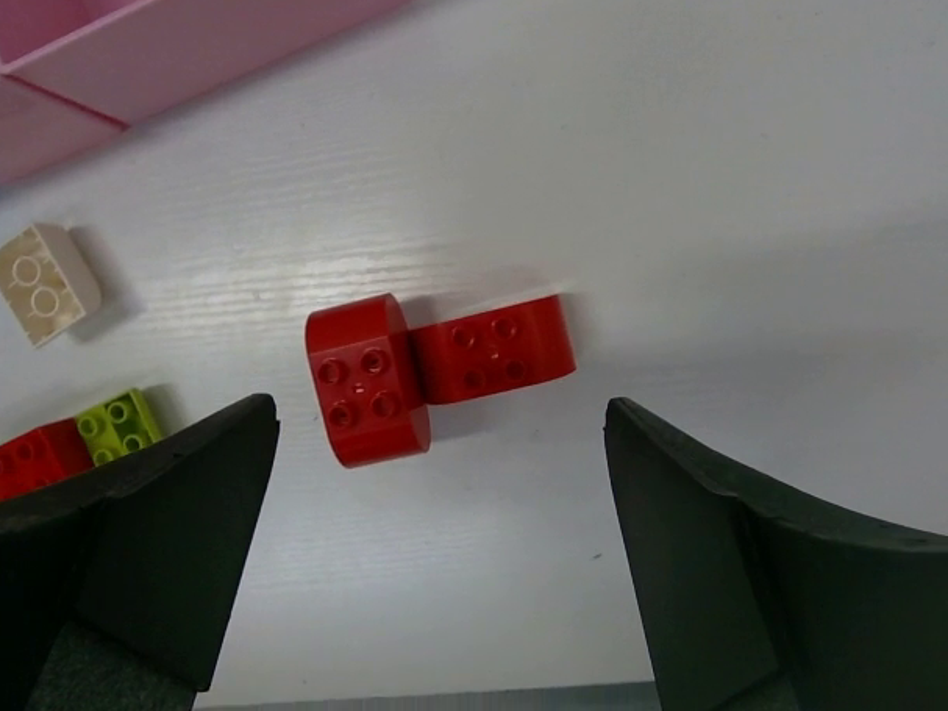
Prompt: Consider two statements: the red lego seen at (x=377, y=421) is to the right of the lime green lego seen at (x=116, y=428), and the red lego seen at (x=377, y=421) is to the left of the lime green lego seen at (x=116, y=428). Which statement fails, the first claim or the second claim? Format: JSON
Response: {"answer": "the second claim"}

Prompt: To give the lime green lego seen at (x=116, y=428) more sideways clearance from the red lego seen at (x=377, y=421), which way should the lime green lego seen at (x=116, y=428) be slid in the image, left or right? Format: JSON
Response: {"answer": "left"}

